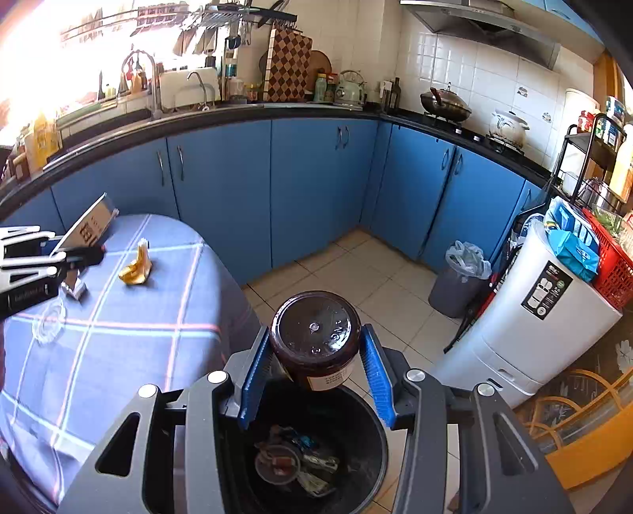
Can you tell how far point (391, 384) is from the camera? That's 7.0 centimetres.
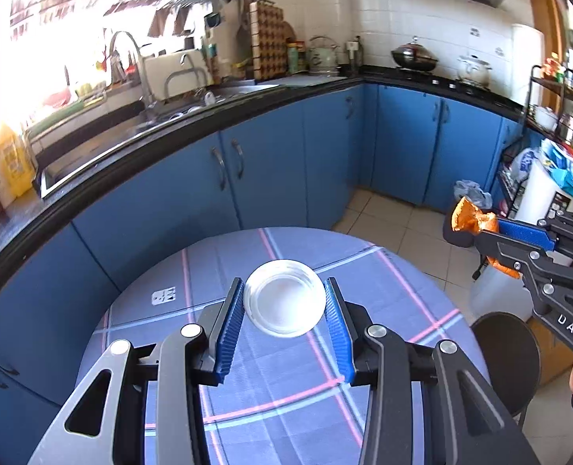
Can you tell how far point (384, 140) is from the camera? That's 129.6 centimetres.
